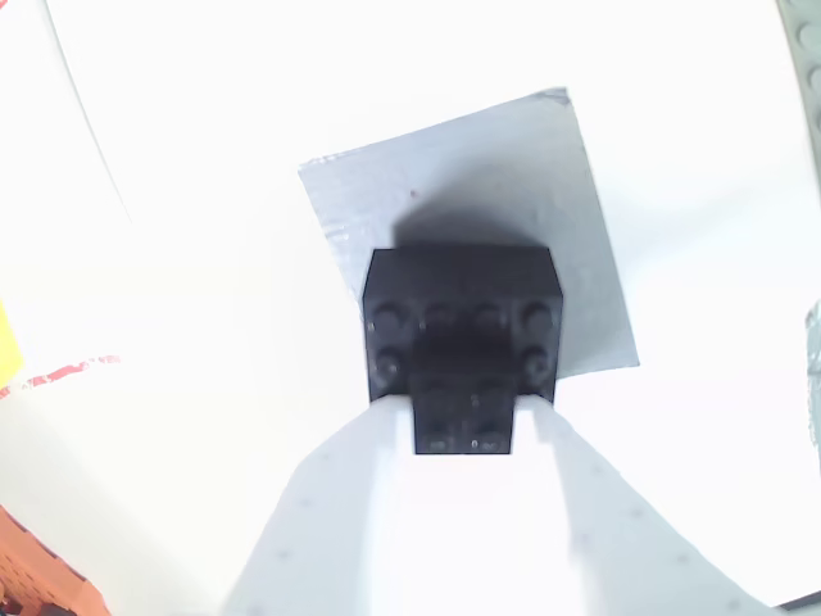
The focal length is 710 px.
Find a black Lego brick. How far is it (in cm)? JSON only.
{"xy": [461, 321], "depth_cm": 11.1}
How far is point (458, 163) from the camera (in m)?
0.124
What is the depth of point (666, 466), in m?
0.147
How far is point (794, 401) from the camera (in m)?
0.135
